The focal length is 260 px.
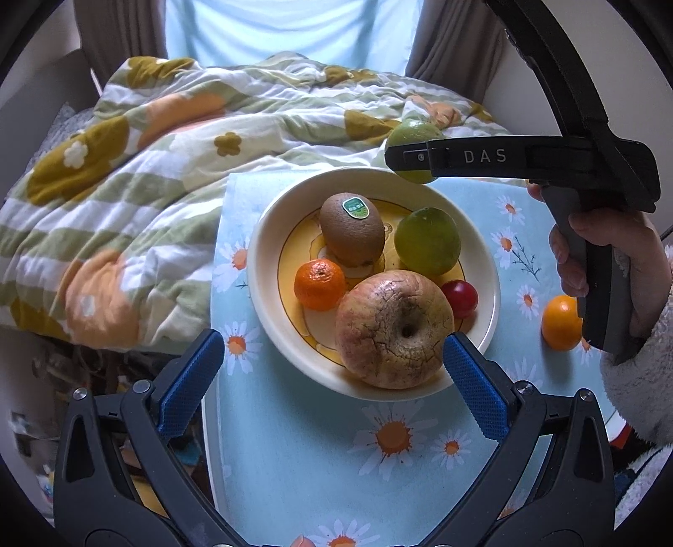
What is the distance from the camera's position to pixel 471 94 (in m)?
1.111

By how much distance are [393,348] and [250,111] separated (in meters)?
0.743

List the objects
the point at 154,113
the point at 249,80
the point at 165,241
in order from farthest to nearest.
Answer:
1. the point at 249,80
2. the point at 154,113
3. the point at 165,241

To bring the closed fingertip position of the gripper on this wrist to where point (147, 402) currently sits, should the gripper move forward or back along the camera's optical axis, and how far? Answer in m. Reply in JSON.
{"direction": "back", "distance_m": 0.075}

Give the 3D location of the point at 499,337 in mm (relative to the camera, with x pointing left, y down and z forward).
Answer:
(-153, 74, 198)

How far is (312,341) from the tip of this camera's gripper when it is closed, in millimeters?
51

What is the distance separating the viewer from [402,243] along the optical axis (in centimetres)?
19.1

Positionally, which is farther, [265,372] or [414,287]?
[265,372]

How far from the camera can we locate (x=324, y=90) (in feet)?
2.683

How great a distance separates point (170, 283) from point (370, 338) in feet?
1.200

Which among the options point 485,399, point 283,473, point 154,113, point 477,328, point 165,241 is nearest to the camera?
point 485,399

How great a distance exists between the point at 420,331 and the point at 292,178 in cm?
20.8

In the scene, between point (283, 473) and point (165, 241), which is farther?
point (165, 241)

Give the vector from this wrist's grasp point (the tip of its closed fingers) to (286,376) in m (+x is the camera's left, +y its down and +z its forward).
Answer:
(0.034, 0.048, 0.034)

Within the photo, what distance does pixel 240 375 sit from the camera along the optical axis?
15.9cm

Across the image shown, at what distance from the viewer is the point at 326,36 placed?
3.202 feet

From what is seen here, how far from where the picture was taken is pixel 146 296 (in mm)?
353

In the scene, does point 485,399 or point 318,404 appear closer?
point 485,399

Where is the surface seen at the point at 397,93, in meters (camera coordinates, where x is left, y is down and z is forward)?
(-0.232, -0.611, 0.807)

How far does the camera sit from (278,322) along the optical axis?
6.28 inches

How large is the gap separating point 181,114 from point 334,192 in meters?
0.589

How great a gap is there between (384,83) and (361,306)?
1.040 meters

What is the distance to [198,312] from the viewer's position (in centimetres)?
34.2

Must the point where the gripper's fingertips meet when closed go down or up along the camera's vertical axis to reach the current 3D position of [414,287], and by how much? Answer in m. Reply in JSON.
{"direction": "up", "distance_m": 0.019}

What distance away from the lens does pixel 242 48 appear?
939mm

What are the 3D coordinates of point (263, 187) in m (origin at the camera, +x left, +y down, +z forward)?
(0.074, -0.073, 0.256)

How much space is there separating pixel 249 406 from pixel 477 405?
14.1 cm
